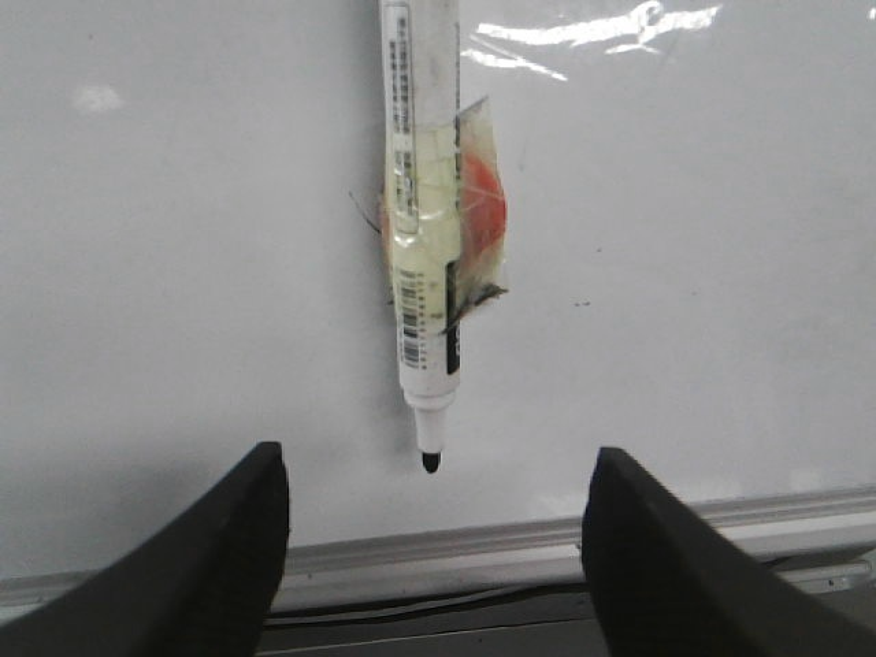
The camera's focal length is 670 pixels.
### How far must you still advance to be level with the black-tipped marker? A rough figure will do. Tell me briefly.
About 5 centimetres along the axis.

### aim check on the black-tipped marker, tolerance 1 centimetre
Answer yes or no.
No

